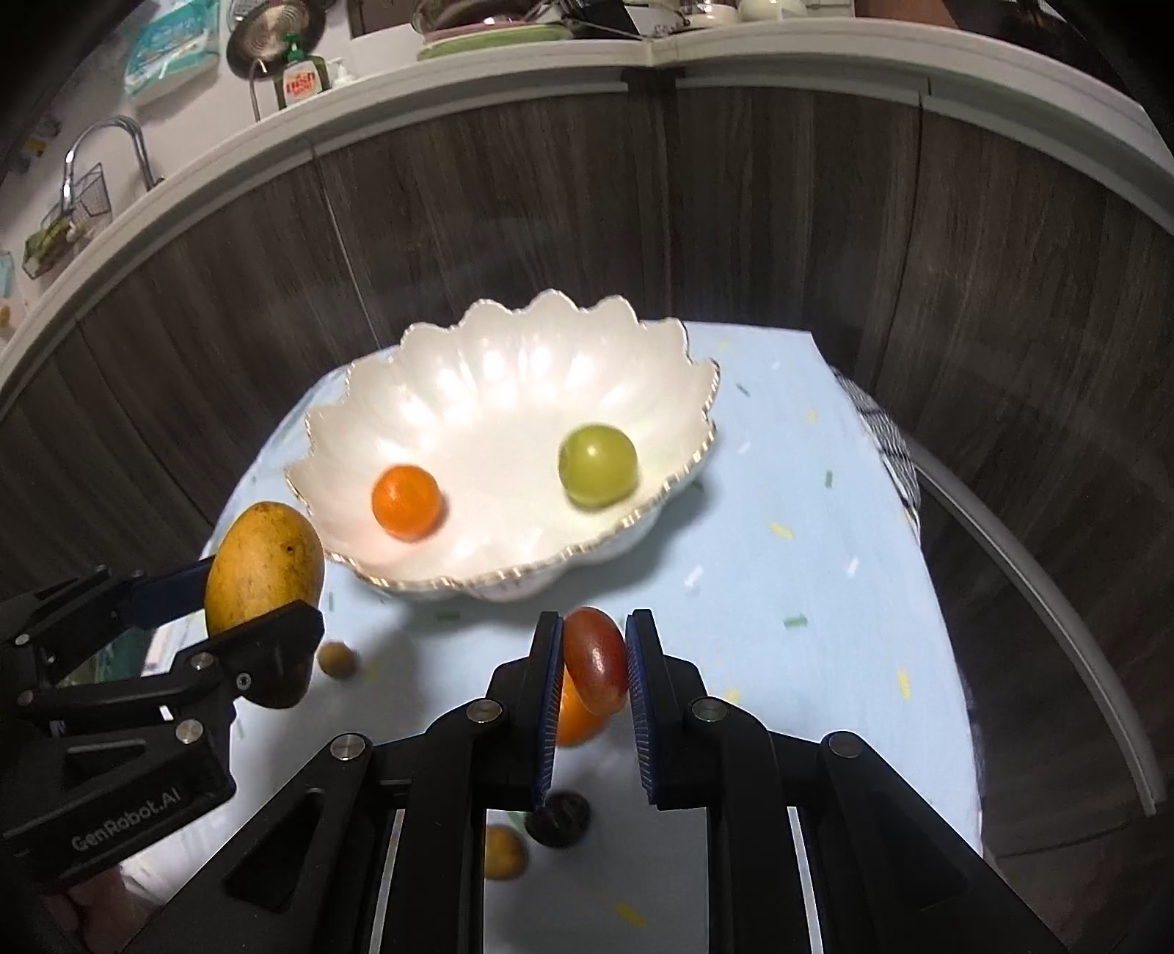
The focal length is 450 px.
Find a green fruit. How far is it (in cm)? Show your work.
Pixel: (596, 464)
Opposite edges: (584, 424), (612, 507)
Span in pixels = sqrt((612 - 584)^2 + (507 - 424)^2) = 88 px
True span ≈ 5.0 cm
Depth = focal length * true span / span in pixels = 450 * 5.0 / 88 = 25.6 cm
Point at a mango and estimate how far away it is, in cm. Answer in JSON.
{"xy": [265, 566], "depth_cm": 11.8}
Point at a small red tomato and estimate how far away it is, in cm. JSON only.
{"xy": [596, 659], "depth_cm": 10.8}
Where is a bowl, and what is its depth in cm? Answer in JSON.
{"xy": [353, 412], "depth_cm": 31.2}
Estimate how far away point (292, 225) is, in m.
0.360
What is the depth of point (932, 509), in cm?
35.7
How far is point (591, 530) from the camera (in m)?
0.262
